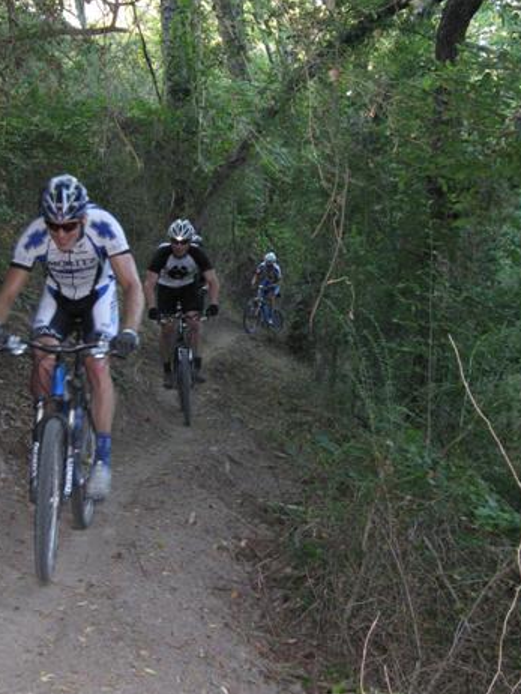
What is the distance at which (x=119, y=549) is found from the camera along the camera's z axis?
6651mm

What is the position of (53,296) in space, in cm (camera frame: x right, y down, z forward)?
(-148, -36, 643)

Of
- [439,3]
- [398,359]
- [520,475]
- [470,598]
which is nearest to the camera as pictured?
[470,598]

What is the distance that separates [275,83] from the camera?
35.3ft

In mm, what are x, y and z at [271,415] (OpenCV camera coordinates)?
(138, 913, 12047)

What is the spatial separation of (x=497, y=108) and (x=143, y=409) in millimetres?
5043

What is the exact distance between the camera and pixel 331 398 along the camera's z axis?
12786mm

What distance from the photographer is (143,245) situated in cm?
1341

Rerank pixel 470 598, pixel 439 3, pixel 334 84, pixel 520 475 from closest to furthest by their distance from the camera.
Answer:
pixel 470 598 < pixel 334 84 < pixel 520 475 < pixel 439 3

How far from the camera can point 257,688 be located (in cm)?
523

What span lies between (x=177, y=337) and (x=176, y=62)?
4.35 m

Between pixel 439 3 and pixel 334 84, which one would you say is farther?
pixel 439 3

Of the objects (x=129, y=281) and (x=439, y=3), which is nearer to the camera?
(x=129, y=281)

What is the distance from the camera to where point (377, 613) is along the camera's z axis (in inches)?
211

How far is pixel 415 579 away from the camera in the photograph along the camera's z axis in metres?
5.81

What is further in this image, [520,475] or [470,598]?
[520,475]

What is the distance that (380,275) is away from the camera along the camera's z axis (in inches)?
436

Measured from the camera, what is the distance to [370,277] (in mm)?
11231

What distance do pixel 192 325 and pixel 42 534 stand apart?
5.11 metres

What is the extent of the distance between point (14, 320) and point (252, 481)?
3175 millimetres

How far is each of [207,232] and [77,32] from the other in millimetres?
10831

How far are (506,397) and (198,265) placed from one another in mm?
3738

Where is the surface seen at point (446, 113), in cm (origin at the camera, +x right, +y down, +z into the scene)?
(168, -211, 833)
